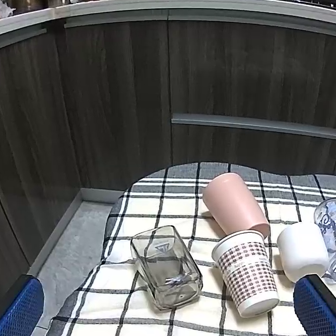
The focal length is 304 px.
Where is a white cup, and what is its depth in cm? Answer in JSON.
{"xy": [301, 252], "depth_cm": 36.3}
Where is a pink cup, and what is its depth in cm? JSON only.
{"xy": [233, 204], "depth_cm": 44.0}
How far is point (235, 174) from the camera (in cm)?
47.9
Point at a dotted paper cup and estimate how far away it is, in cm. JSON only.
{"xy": [246, 272], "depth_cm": 34.2}
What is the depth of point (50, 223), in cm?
103.0
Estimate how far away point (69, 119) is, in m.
1.071
